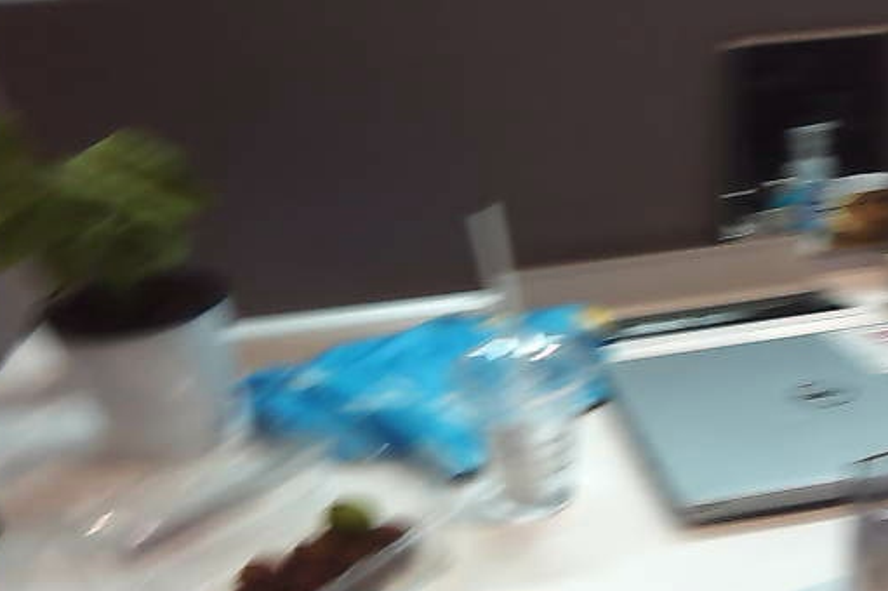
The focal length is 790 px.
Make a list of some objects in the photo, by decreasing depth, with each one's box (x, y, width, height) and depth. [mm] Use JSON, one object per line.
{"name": "blue plastic bag", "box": [247, 304, 351, 172], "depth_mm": 628}
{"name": "clear drinking glass", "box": [457, 335, 136, 186], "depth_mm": 484}

